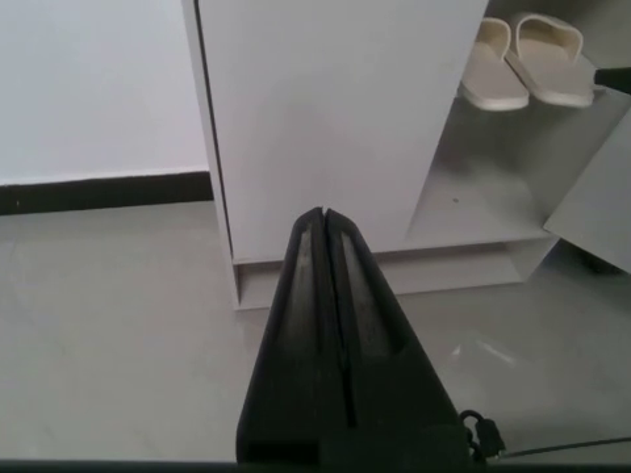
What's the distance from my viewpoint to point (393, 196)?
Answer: Around 48.3 cm.
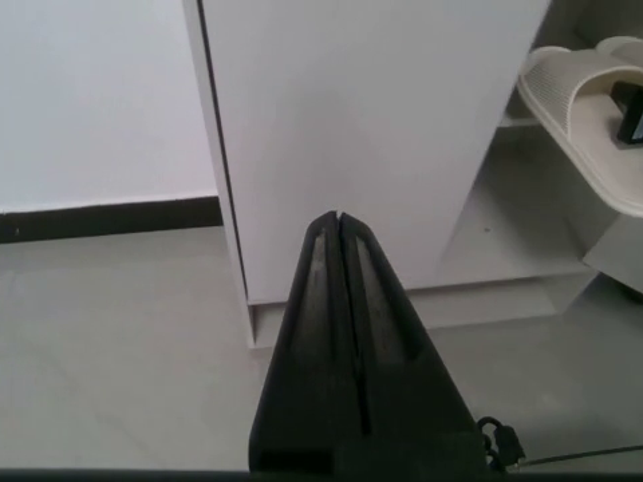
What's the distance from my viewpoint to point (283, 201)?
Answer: Around 37.2 cm.
